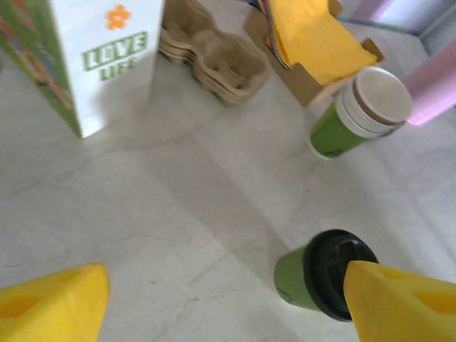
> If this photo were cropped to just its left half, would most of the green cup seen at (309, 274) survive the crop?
no
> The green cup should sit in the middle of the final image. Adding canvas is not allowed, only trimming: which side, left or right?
left
